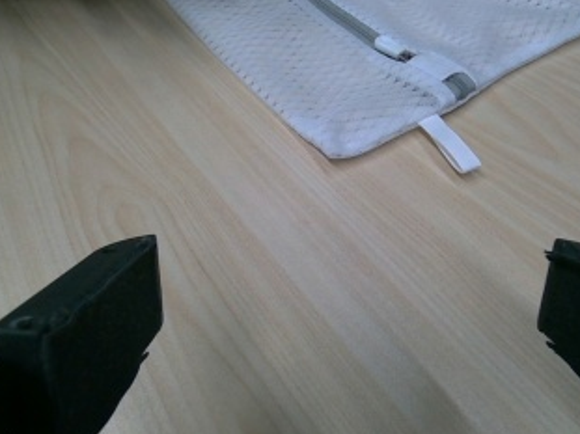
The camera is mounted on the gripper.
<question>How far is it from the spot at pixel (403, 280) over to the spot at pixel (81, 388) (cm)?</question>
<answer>Just about 10.8 centimeters.</answer>
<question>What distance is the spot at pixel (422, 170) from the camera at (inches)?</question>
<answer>6.8 inches, roughly.</answer>
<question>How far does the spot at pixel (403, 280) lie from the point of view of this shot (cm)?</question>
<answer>14.2 centimeters or so.</answer>
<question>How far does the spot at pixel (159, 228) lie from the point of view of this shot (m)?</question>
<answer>0.160 meters from the camera.</answer>
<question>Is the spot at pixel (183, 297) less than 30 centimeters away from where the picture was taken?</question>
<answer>yes</answer>
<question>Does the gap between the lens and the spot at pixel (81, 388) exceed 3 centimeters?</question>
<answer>yes</answer>
